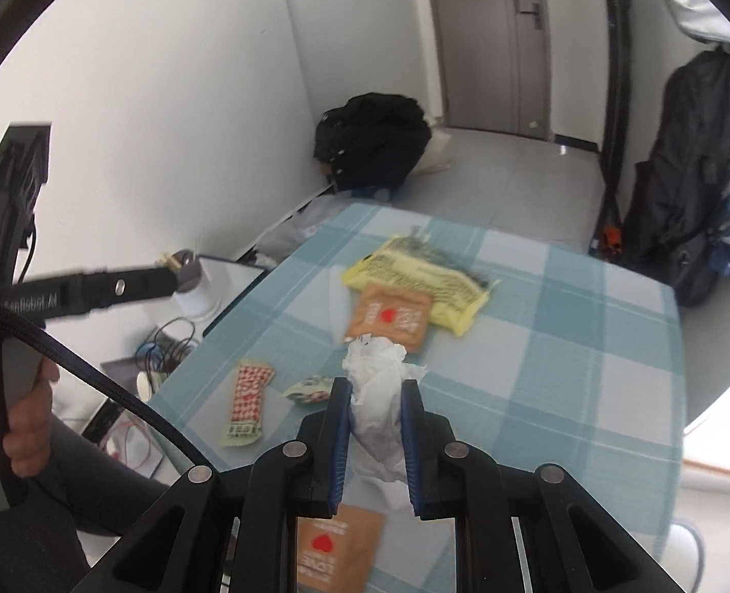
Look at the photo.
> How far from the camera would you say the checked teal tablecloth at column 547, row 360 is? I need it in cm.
I'd say 21.6 centimeters.
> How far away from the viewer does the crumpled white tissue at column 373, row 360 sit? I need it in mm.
The camera is 124 millimeters from the crumpled white tissue at column 373, row 360.
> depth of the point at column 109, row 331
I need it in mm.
Roughly 684 millimeters.
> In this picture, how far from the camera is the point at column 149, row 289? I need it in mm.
About 137 millimeters from the camera.
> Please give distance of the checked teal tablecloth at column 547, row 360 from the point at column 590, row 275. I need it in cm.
Roughly 12.7 centimeters.
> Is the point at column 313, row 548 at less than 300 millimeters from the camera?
Yes
